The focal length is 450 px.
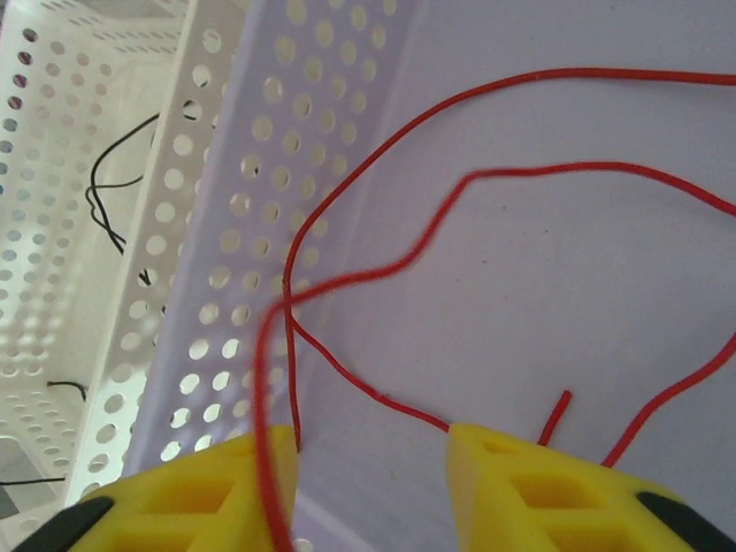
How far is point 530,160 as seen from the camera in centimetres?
17.5

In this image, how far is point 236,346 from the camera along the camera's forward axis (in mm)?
188

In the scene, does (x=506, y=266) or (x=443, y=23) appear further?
(x=443, y=23)

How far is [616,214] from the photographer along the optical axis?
6.20 inches

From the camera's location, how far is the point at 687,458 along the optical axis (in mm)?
141

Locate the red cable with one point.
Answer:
[344,280]

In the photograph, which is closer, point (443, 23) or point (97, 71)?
point (443, 23)

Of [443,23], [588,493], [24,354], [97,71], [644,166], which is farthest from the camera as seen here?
[24,354]

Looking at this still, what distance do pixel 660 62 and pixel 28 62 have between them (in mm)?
361

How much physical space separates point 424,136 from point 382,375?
108 millimetres

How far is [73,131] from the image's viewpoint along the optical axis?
326 millimetres

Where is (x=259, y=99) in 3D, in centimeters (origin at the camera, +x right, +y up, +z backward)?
(-3.7, 6.4, -16.1)

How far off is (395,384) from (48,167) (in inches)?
11.73

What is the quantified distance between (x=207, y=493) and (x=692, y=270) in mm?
155

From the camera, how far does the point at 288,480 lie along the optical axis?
0.088 m

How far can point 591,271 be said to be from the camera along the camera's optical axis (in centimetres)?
16.0

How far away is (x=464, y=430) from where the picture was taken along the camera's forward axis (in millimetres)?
85

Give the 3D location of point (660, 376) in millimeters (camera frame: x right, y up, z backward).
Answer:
(98, -32, -147)
